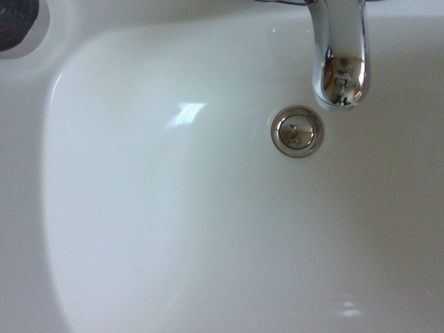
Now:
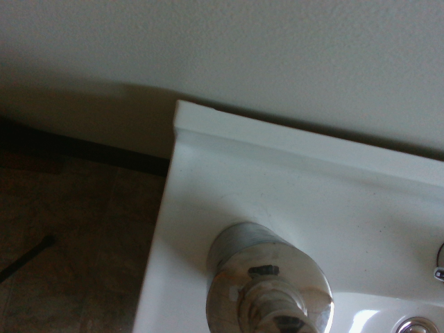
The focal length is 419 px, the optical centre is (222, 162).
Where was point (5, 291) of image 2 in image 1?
out of view
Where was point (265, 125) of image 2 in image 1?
out of view
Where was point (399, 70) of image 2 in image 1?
out of view
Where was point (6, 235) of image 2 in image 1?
out of view
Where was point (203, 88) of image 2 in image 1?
out of view
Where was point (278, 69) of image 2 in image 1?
out of view
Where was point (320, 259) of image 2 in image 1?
out of view
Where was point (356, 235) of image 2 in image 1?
out of view
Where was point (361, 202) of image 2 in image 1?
out of view
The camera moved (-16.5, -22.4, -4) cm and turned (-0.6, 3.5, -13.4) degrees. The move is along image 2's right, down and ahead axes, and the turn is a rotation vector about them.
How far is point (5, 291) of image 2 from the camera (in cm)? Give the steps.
In image 1: out of view, so can't triangulate
Estimated depth ≈ 109.5 cm
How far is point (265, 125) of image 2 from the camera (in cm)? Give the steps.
In image 1: out of view, so can't triangulate
Estimated depth ≈ 27.0 cm
